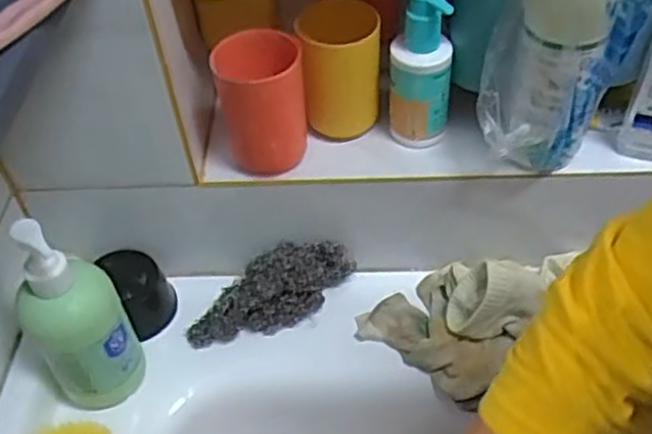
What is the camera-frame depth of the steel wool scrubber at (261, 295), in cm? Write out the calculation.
Edges: (187, 342), (347, 250)
Real size across the view ~ 16.8 cm
Size in the image = sqrt((347 - 187)**2 + (342 - 250)**2) = 185 px
Focal length ~ 710 px
Distance from the camera = focal length * real size / size in the image = 710 * 16.8 / 185 = 64.5 cm
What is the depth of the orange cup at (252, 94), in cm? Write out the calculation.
Edges: (247, 29), (277, 176)
Real size across the view ~ 12.1 cm
Size in the image = sqrt((277 - 247)**2 + (176 - 29)**2) = 150 px
Distance from the camera = focal length * real size / size in the image = 710 * 12.1 / 150 = 57.3 cm
